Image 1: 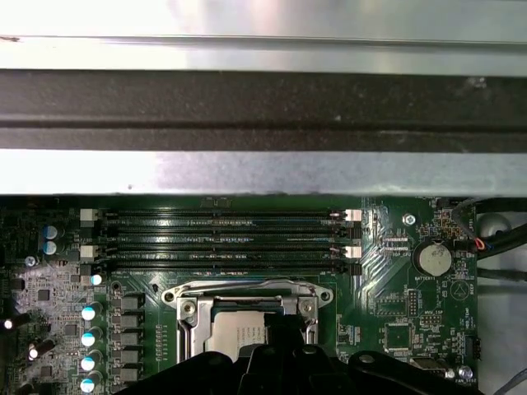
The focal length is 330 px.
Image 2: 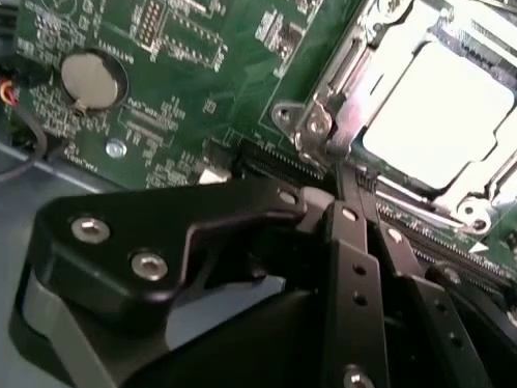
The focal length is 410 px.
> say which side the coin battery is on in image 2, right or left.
left
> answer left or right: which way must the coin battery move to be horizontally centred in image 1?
left
